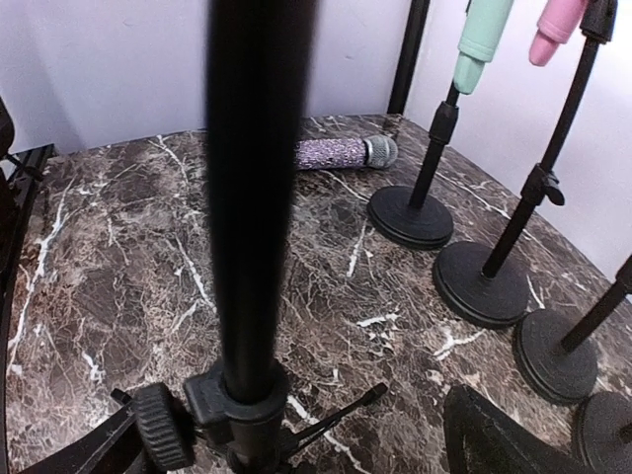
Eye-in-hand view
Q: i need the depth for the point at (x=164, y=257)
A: about 0.304 m
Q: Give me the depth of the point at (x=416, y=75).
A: about 0.674 m
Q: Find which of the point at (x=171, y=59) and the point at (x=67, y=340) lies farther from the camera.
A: the point at (x=171, y=59)
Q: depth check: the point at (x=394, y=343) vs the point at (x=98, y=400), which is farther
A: the point at (x=394, y=343)
